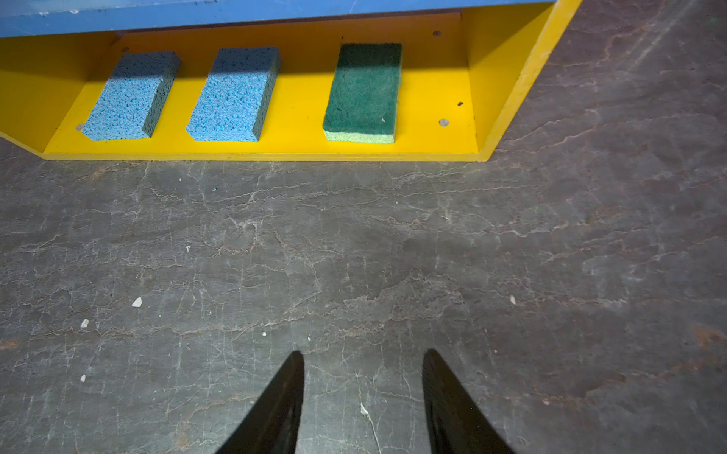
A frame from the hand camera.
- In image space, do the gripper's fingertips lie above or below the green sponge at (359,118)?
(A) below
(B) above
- A
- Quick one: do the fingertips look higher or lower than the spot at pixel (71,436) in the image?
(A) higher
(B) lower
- A
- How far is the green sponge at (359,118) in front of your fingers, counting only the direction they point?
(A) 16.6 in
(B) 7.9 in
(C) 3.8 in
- B
